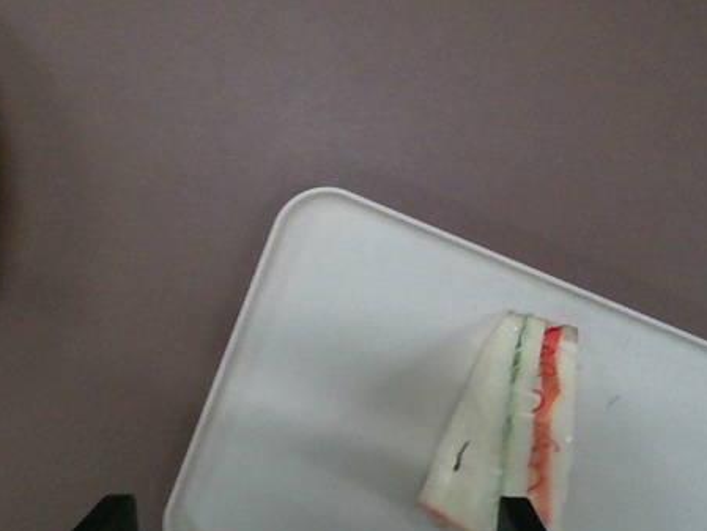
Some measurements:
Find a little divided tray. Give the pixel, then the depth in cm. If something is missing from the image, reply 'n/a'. n/a
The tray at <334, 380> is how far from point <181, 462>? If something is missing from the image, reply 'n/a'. Around 11.6 cm.
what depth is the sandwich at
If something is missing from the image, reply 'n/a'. Somewhere near 37.7 cm.
